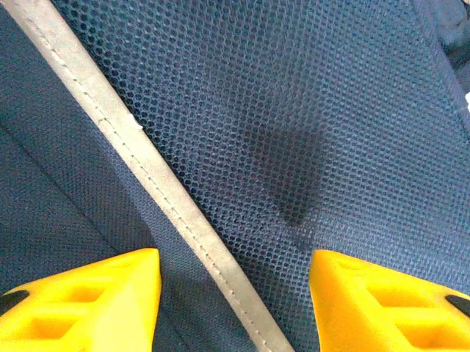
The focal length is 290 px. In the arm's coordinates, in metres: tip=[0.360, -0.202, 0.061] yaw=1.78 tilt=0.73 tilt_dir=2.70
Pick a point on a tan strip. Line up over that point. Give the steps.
Tan strip: at (38, 17)
Where the gripper would land: (232, 261)
Error right in the image ≈ -0.057 m
Error up in the image ≈ 0.067 m
Image right, in the arm's axes = (cos(yaw), sin(yaw)) = (cos(1.78), sin(1.78)) = (-0.208, 0.978)
Image up, in the arm's axes = (-sin(yaw), cos(yaw)) = (-0.978, -0.208)
Move = error right * image right + error up * image up = -0.057 * (-0.208, 0.978) + 0.067 * (-0.978, -0.208) = (-0.054, -0.070) m
Target = tip + move = (0.360, -0.202) + (-0.054, -0.070) = (0.306, -0.272) m
Distance to move = sqrt((-0.054)^2 + (-0.070)^2) = 0.088 m
Lined up before the move (within 0.02 m)? 0.088 >= 0.02, so no
